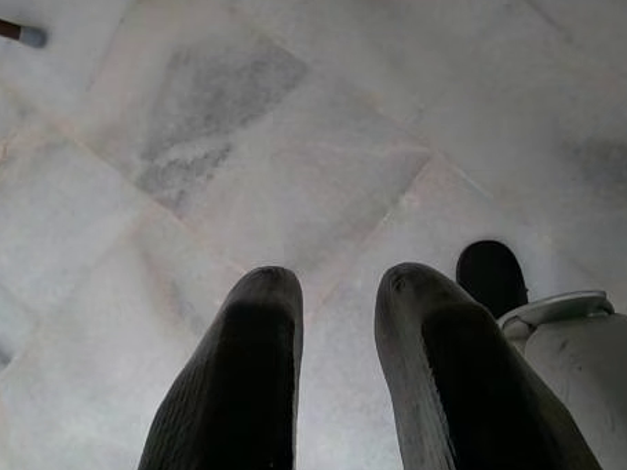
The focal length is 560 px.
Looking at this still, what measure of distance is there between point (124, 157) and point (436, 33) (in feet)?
1.403

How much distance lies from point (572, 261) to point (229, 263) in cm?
40.2

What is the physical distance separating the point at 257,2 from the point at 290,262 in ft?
1.097

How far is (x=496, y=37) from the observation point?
643 mm

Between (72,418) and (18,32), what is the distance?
0.541 meters

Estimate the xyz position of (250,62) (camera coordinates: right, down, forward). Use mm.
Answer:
(-81, -219, 709)

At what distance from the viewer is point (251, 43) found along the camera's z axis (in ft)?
2.329

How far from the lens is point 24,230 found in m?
0.778

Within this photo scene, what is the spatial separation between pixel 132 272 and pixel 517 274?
1.577 ft

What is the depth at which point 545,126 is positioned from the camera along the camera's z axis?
0.630m

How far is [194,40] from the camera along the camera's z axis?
72.9cm

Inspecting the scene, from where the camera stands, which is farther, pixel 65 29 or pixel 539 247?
pixel 65 29

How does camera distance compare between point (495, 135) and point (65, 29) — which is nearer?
point (495, 135)

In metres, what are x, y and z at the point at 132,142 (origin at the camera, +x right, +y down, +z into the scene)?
(-0.243, -0.124, 0.742)

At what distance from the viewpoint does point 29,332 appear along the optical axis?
76.9 cm

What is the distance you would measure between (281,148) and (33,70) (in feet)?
1.307

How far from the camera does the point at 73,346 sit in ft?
2.465

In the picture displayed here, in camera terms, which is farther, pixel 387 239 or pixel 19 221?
pixel 19 221

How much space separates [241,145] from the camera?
2.319ft

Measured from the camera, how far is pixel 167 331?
28.34 inches

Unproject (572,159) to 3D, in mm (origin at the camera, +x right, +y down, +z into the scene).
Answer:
(286, -84, 623)
